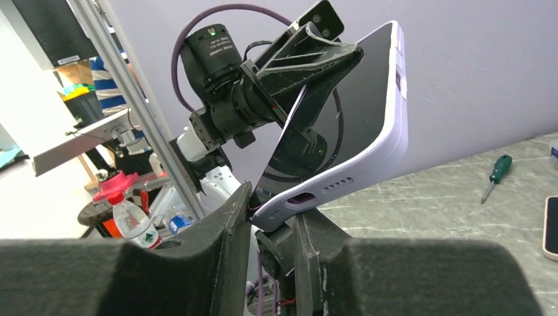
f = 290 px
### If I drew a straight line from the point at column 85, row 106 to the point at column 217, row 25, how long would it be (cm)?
386.5

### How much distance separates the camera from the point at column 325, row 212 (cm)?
70.6

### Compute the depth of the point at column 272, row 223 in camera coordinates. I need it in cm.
11.7

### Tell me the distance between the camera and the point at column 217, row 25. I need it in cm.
30.8

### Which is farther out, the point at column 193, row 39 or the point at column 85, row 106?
point at column 85, row 106

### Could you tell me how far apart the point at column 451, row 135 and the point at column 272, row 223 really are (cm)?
74.6

